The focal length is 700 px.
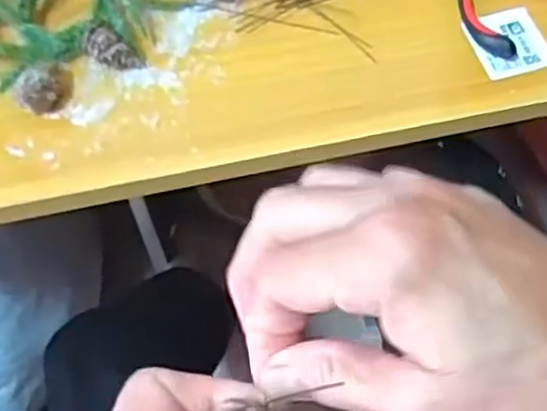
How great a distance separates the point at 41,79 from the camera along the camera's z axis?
19.29 inches

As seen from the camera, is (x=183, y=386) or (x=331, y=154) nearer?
(x=183, y=386)

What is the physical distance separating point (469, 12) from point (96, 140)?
0.850ft

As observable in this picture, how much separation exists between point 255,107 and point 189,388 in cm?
27.5

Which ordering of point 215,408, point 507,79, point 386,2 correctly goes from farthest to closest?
point 386,2, point 507,79, point 215,408

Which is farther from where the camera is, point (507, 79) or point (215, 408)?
point (507, 79)

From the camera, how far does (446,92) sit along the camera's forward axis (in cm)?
45.9

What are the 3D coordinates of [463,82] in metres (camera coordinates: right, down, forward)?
(0.127, -0.083, 0.461)

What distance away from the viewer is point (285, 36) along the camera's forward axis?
509 mm

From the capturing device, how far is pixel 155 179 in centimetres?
45.9

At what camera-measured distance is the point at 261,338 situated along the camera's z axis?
224 mm

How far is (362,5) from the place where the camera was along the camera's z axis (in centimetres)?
51.2

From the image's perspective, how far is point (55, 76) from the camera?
49.6 cm

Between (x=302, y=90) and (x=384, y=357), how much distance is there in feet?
1.02

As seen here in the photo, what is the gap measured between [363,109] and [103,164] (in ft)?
0.53

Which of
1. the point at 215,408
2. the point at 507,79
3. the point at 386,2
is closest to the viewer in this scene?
the point at 215,408

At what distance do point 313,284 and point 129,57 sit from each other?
1.130 feet

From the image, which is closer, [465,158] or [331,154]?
[331,154]

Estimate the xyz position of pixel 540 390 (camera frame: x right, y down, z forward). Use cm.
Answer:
(6.8, 4.7, 16.7)

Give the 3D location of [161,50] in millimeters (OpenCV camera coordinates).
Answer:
(-69, -103, 517)

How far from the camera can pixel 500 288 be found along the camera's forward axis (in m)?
0.17

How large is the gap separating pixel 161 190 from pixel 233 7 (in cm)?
15.3

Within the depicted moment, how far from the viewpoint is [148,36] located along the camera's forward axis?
52.5 cm
